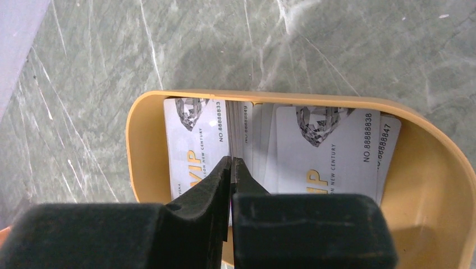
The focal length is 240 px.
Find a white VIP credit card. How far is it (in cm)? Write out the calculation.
Position in the image: (328, 135)
Edge pixels: (277, 149), (377, 154)
Apparent size = √((377 - 277)² + (154 - 149)²) = 100 px
True size ≈ 5.3 cm
Distance from the camera = focal length · true size / apparent size = 240 · 5.3 / 100 = 12.7 cm
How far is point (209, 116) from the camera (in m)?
0.151
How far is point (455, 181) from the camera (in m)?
0.093
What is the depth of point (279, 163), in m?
0.150
